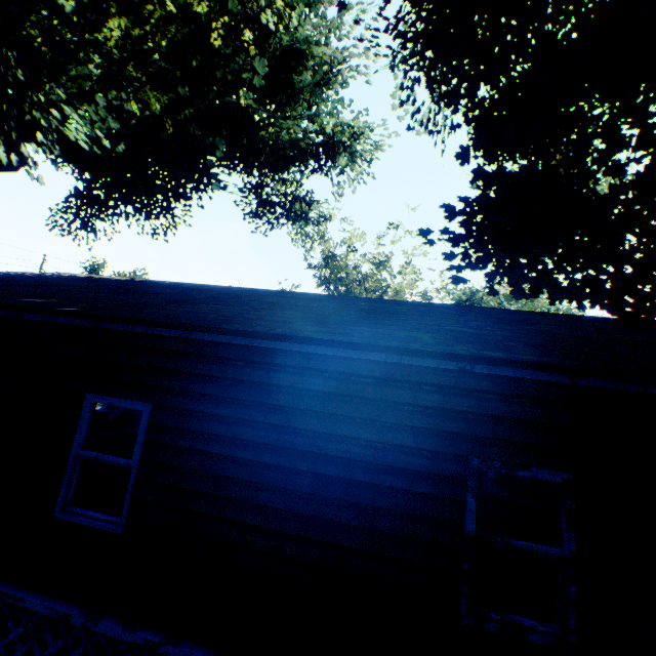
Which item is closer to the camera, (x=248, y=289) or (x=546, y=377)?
(x=546, y=377)

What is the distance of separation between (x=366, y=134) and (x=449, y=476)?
2851 cm

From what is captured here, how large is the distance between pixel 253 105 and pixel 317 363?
20.5m

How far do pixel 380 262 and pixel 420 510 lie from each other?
2330 cm

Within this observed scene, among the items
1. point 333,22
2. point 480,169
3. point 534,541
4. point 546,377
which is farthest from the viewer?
point 333,22

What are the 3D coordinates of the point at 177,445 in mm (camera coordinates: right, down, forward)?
(-1914, 1496, 4180)

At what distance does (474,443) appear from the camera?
3.60 meters

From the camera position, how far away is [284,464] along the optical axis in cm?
390

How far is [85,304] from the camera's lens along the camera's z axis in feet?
12.4

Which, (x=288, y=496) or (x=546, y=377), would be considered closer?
(x=546, y=377)

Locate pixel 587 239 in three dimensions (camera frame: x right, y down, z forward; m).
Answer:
(5.07, -1.73, 6.39)

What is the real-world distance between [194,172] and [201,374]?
19.7 m

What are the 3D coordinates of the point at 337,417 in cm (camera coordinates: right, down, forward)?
(12, 107, 391)

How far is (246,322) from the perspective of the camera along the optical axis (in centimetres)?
334

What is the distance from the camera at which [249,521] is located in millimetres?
3844

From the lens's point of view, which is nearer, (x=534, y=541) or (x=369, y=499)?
(x=369, y=499)

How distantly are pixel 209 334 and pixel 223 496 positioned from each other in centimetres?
217

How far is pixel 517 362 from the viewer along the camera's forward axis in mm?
2484

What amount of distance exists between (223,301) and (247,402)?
1.93 metres

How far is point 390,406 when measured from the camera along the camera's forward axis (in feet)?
12.6

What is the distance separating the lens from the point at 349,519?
366 centimetres

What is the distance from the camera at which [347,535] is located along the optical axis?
3633mm

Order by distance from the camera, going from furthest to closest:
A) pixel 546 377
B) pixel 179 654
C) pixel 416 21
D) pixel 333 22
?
pixel 333 22, pixel 416 21, pixel 179 654, pixel 546 377
